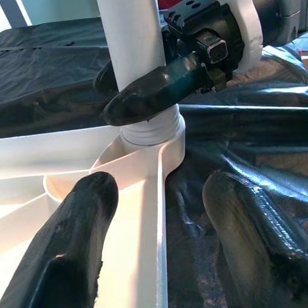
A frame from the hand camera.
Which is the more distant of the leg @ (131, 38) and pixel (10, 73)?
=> pixel (10, 73)
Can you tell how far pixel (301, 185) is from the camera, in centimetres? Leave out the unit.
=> 17.5
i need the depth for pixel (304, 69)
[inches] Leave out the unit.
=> 10.6
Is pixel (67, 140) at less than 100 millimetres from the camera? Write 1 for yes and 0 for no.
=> 0
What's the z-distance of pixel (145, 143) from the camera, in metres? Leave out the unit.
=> 0.187
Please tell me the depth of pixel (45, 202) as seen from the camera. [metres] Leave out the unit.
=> 0.164
